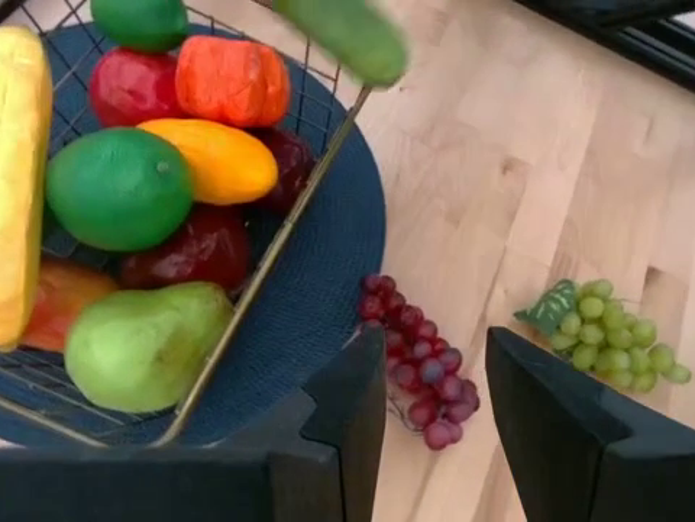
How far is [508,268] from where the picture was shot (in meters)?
0.41

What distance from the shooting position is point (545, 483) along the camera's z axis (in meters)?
0.07

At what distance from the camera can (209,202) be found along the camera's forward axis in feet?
1.02

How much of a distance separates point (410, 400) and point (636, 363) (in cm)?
18.7

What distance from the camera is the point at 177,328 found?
0.27 meters

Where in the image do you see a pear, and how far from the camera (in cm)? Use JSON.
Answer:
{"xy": [142, 350], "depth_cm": 25.7}

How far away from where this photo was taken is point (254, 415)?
34.9 centimetres

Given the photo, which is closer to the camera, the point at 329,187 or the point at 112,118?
the point at 112,118

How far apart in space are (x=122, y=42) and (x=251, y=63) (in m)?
0.10

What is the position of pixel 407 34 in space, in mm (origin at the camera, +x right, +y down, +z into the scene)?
(64, -239, 492)

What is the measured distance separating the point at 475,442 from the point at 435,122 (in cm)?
29.7

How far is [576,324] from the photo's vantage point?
359 mm

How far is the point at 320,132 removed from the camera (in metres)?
0.44

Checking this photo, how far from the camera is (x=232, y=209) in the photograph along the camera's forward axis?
34.0 cm

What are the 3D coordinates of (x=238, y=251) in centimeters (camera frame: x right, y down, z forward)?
(-7.5, -0.6, 33.3)

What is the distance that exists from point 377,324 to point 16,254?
0.721ft

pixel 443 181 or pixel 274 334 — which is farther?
pixel 443 181

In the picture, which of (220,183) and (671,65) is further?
(671,65)
